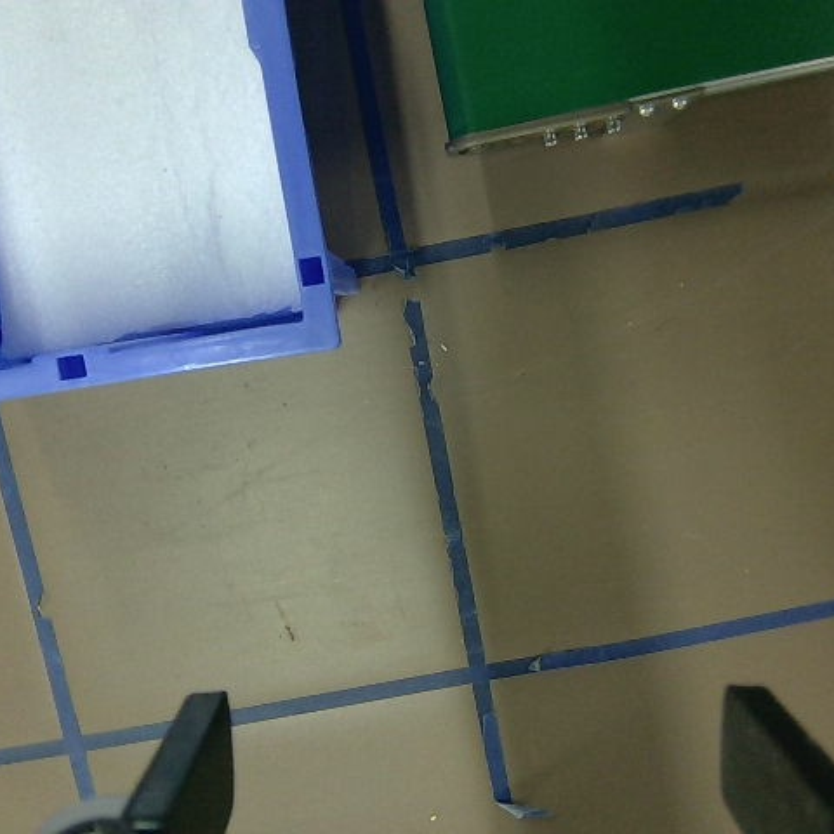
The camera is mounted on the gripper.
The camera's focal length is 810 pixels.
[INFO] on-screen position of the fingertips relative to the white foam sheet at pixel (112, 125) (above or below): below
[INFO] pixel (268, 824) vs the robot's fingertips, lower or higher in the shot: lower
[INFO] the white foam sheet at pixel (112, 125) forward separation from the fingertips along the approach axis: 25.3 cm
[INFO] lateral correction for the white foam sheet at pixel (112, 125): left
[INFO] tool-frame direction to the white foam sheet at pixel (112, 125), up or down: up
